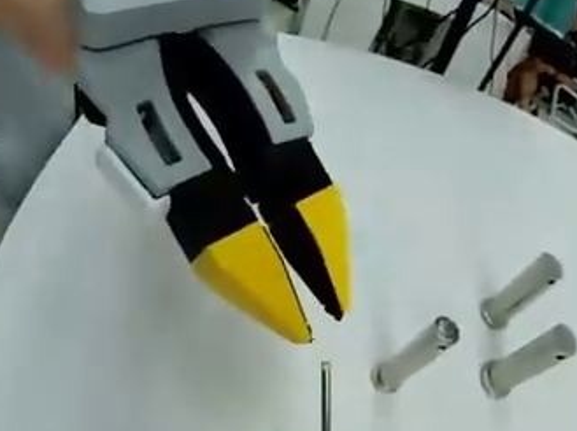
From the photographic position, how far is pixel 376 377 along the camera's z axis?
0.179 m

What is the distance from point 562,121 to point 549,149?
1.993 m

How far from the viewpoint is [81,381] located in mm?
149

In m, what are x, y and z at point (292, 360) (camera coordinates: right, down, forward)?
(0.001, 0.073, 0.179)

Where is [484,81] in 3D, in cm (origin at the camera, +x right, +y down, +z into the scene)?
(91.4, -69.2, 153.2)

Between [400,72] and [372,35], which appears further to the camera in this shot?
[372,35]

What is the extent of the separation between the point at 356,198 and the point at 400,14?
2.106m

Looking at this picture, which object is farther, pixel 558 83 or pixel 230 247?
pixel 558 83

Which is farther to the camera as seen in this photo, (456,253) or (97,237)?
(456,253)

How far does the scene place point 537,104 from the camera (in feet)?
6.010

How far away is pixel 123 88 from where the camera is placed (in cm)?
11.2

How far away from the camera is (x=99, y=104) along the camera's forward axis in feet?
0.354

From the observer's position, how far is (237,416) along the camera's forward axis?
154 mm

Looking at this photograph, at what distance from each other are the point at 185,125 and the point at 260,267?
54 mm

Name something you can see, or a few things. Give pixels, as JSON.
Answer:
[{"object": "cotter pin", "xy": [325, 405]}]

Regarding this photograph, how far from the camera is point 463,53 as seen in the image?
5.523ft

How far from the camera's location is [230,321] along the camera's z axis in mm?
188

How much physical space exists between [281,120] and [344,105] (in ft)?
0.796
